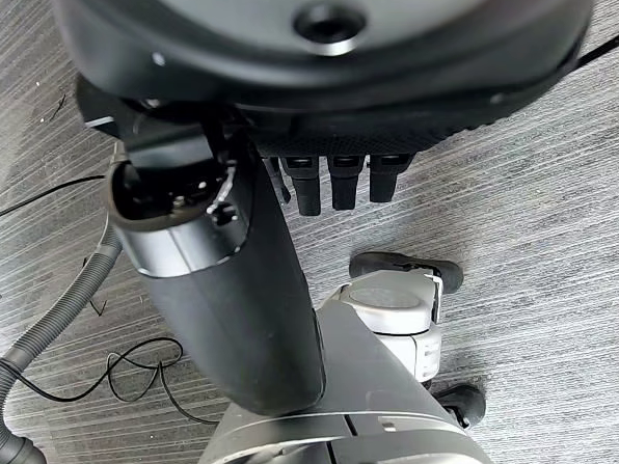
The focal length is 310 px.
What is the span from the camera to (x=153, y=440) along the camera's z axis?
741mm

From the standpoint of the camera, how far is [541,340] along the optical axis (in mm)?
507

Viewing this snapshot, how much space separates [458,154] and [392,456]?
516 mm

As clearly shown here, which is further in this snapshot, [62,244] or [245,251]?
[62,244]

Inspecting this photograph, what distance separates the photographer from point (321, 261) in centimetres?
58.8

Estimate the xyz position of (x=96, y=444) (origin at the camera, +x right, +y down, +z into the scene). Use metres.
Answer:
(-0.561, 0.560, 0.805)

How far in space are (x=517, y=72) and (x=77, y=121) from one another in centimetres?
93.0

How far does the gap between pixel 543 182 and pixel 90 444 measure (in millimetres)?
1187

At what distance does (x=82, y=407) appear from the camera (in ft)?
2.664

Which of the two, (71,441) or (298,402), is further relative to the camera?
(71,441)

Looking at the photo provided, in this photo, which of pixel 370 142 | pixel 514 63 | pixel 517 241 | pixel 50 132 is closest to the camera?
pixel 514 63

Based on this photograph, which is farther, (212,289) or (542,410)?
(542,410)

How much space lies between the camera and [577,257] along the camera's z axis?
1.588ft

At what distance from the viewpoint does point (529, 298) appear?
0.507 m

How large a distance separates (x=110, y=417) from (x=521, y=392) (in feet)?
3.017

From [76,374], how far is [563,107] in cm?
119.0

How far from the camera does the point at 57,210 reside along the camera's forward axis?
2.558 feet

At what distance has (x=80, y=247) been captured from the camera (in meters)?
0.763

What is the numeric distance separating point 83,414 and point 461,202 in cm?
104.4

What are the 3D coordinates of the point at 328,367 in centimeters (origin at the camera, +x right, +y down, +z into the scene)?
(0.8, 5.9, 13.5)

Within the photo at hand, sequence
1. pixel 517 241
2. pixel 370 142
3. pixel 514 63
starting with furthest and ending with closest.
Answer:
pixel 517 241
pixel 370 142
pixel 514 63

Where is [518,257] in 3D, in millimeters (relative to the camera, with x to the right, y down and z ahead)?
(336, 42, 506)

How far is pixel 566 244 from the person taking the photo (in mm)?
487
